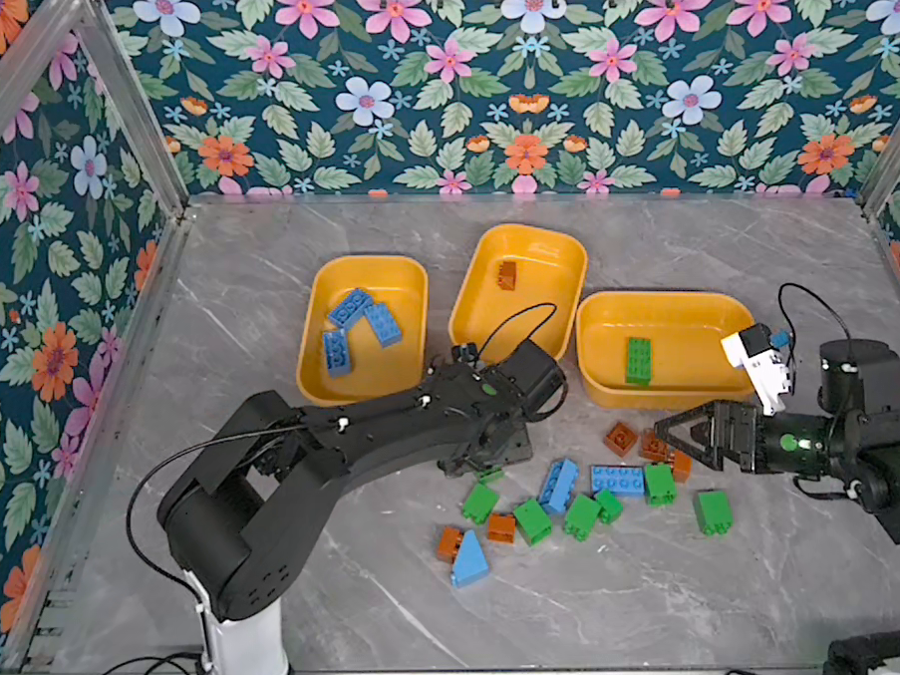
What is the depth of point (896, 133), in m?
1.148
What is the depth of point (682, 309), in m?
1.055
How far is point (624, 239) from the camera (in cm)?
116.9
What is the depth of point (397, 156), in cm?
119.3
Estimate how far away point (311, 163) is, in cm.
120.6
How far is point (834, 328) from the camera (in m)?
1.062
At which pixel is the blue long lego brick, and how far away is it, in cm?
(359, 300), 106.4 cm
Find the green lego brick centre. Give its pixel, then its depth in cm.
(659, 480), 89.6 cm
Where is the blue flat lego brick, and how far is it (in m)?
(625, 478), 0.898 m
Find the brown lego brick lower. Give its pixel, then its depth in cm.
(502, 526), 87.5 cm
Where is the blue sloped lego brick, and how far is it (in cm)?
(469, 566), 83.0 cm
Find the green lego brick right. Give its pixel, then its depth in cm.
(715, 511), 89.1 cm
